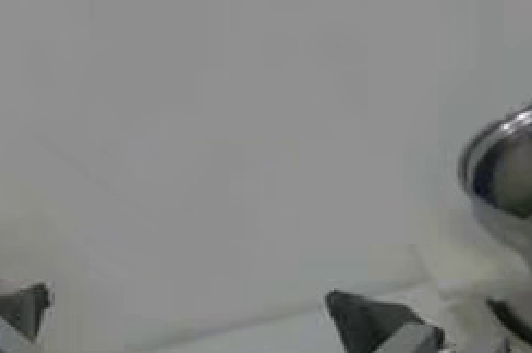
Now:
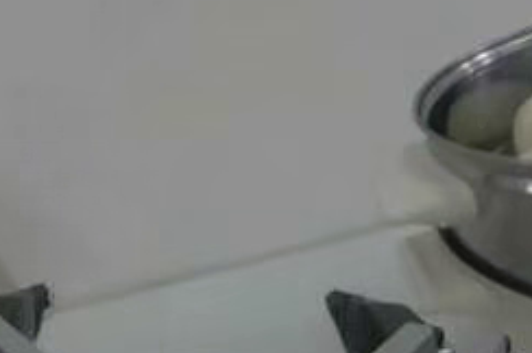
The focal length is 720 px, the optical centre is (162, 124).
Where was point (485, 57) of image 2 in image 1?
[525, 117]
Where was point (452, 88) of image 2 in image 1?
[493, 149]
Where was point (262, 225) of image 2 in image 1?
[288, 280]
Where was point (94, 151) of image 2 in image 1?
[117, 203]
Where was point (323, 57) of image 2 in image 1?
[351, 110]
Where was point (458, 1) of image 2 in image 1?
[488, 53]
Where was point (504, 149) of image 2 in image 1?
out of view
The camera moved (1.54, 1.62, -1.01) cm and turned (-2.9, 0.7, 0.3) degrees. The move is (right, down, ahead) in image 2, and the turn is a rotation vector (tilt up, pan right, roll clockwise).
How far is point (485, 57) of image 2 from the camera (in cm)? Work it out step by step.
Same point in image 1: (525, 117)
Lens distortion: small
Without the rotation = (525, 117) rotated by (2.9, -0.7, -0.3) degrees = (515, 79)
Parallax in x = 515 - 485 = 30 px
Pixels from centre = 515 - 162 = 353 px
Depth = (focal length · move right - pixels from centre · move ahead) / parallax = (720 · 1.54 - 353 · (-1.01)) / 30 = (1108.8 - (-356.53)) / 30 = 1465.33 / 30 = 48.8 cm
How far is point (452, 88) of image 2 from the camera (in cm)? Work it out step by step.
Same point in image 1: (493, 149)
Lens distortion: small
Without the rotation = (493, 149) rotated by (2.9, -0.7, -0.3) degrees = (482, 111)
Parallax in x = 482 - 452 = 30 px
Pixels from centre = 482 - 162 = 320 px
Depth = (focal length · move right - pixels from centre · move ahead) / parallax = (720 · 1.54 - 320 · (-1.01)) / 30 = (1108.8 - (-323.2)) / 30 = 1432 / 30 = 47.7 cm
